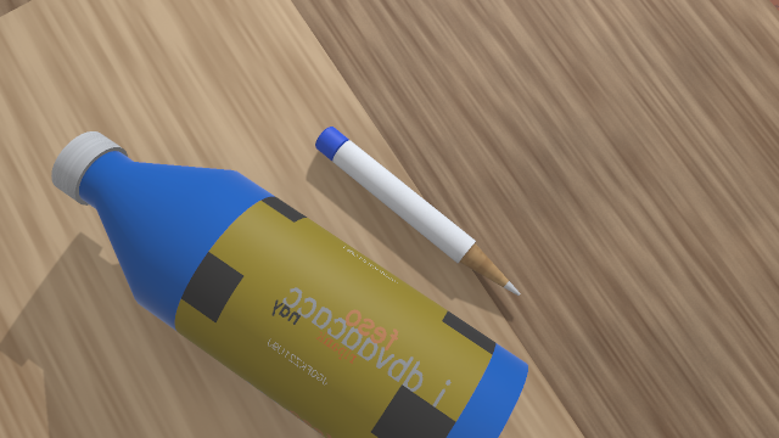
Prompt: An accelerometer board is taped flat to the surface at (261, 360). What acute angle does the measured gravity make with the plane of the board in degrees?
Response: 49

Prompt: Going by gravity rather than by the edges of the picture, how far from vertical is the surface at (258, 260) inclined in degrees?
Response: 78

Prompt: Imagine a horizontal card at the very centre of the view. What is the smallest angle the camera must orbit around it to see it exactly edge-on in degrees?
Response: 77

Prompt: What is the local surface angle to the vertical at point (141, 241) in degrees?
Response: 56

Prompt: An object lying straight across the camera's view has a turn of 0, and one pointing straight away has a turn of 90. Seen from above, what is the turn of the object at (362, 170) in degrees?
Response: 40

